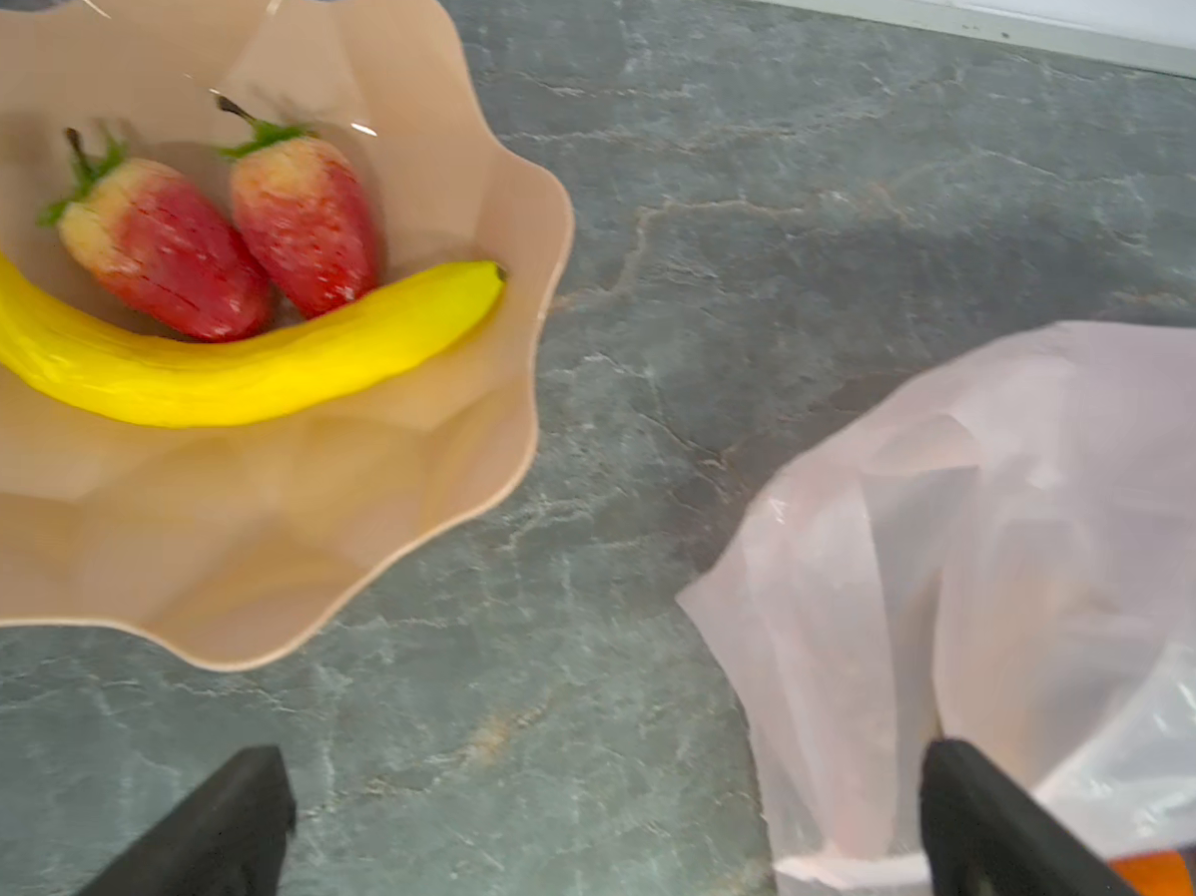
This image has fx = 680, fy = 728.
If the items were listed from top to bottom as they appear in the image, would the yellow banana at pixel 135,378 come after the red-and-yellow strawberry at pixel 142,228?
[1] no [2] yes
2
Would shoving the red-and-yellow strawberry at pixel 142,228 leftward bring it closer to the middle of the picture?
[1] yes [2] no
2
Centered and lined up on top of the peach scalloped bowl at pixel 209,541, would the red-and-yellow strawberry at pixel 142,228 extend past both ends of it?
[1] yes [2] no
2
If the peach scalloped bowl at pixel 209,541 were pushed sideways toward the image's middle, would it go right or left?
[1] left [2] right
2
